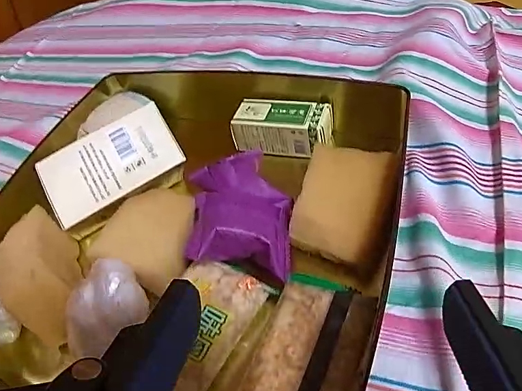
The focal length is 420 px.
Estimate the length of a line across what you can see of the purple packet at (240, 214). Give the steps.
Physical size ≈ 5.5 cm
Edges: (196, 214), (289, 216)
Apparent size = √((289 - 196)² + (216 - 214)²) = 93 px
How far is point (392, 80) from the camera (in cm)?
34.1
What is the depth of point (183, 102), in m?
0.35
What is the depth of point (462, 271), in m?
0.23
